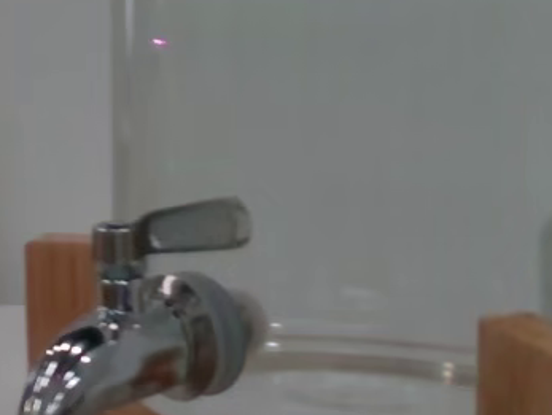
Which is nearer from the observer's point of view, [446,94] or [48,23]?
[446,94]

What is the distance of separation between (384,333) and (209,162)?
0.062 metres

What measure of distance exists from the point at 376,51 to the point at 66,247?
0.136m

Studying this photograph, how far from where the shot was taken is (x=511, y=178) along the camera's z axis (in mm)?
243

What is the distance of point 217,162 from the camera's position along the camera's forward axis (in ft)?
0.809

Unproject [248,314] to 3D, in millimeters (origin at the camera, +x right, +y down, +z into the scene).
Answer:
(-7, 28, 251)

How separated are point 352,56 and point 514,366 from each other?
81 mm

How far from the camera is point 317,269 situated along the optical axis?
0.247 meters

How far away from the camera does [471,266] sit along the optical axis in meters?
0.245

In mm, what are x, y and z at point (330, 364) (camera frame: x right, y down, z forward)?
(14, 41, 253)

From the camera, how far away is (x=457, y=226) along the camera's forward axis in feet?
0.796

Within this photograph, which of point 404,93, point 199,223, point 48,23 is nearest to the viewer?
point 199,223

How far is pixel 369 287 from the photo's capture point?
0.808ft

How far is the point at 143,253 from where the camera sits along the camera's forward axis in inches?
9.05

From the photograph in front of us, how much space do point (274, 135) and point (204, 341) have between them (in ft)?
0.181

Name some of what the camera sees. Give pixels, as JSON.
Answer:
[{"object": "glass water jar", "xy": [377, 118]}]

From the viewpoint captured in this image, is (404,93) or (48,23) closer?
(404,93)

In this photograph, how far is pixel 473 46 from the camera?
235mm
